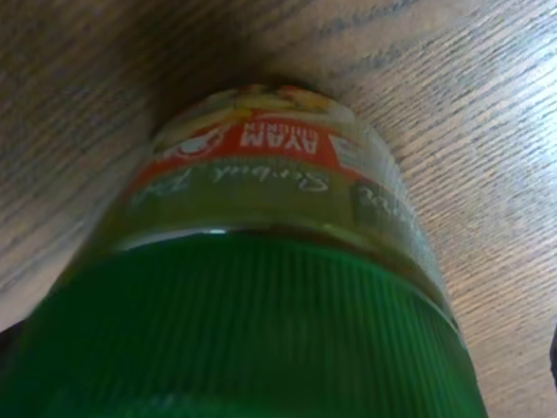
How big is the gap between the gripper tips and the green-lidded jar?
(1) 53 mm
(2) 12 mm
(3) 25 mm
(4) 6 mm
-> 1
